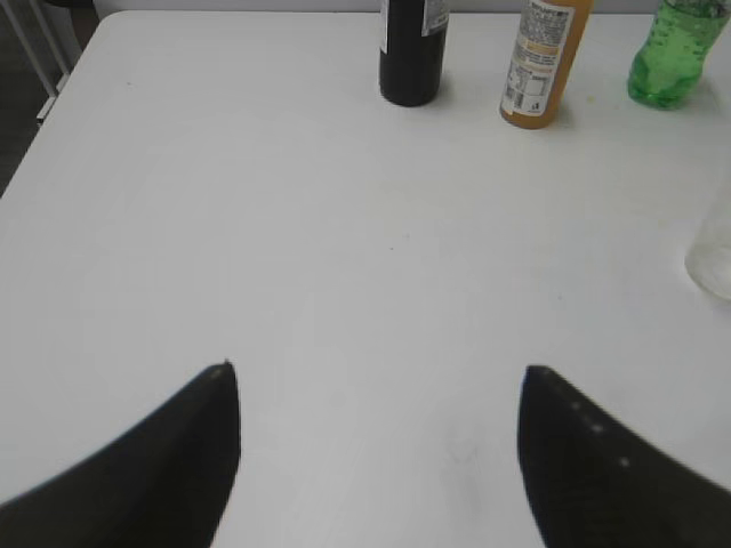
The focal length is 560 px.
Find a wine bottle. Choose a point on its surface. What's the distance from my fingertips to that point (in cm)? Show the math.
Where the fingertips would meet: pixel (379, 409), depth ≈ 12.0 cm
Wine bottle: pixel (412, 48), depth ≈ 50.5 cm
Forward = object depth - fingertip depth = 50.5 - 12.0 = 38.5 cm
Right of the fingertips ≈ 3.7 cm
Down from the fingertips ≈ -22.0 cm
Distance = sqrt(forward^2 + right^2 + down^2) = sqrt(38.5^2 + 3.7^2 + (-22.0)^2) = 44.5 cm
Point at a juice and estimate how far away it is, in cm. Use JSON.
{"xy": [544, 57], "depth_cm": 47.3}
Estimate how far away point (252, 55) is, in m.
0.603
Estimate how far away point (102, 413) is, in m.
0.348
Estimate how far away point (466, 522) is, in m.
0.311
